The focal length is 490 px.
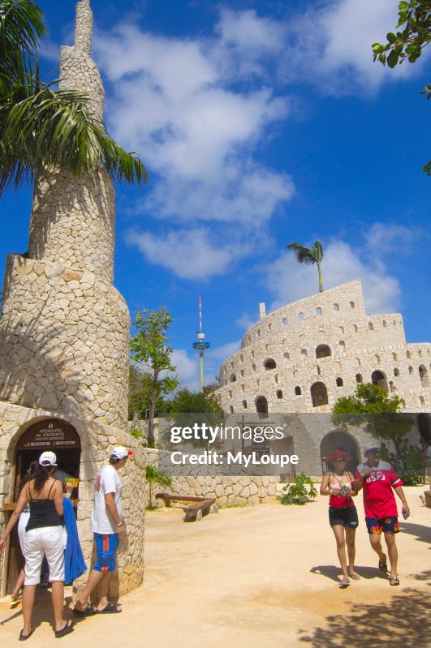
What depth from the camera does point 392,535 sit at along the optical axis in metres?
5.75

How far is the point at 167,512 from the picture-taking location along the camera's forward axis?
49.4 feet

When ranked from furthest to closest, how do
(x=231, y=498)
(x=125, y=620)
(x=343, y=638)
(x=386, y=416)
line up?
1. (x=386, y=416)
2. (x=231, y=498)
3. (x=125, y=620)
4. (x=343, y=638)

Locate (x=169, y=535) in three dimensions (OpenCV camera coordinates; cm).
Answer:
(-102, 466, 1090)

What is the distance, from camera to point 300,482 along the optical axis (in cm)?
1529

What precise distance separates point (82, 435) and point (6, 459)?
41.3 inches

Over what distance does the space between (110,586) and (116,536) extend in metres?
1.26

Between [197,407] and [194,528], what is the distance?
16.4 meters

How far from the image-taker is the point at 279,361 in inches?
1481

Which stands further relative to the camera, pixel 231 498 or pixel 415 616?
pixel 231 498

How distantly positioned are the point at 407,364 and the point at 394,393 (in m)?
2.85

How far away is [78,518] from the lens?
20.7ft

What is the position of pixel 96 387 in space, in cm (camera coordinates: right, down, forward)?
(-172, 91, 706)

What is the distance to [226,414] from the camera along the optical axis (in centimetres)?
2731

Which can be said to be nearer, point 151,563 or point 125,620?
point 125,620

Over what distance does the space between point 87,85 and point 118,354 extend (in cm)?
541

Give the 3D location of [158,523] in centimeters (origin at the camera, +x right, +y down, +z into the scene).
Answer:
(-149, 525, 1301)

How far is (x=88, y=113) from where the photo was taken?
7.75 metres

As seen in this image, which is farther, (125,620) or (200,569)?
(200,569)

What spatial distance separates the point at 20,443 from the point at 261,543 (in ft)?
15.8

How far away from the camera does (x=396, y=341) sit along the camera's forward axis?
35.9 m

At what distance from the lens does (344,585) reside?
5753mm

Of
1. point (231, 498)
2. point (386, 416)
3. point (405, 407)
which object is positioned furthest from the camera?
point (405, 407)
